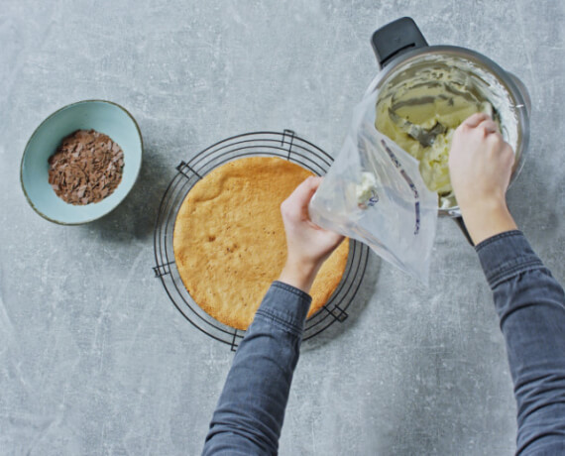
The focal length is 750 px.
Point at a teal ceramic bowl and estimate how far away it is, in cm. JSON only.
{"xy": [54, 138], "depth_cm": 115.7}
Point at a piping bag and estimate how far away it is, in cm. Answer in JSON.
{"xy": [378, 195], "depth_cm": 87.8}
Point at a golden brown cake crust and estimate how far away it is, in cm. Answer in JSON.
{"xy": [242, 238], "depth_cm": 112.9}
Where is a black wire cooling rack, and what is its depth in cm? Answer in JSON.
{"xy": [198, 171], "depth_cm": 119.1}
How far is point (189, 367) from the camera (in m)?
1.162
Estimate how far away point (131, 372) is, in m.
1.166
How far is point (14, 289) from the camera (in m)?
1.188
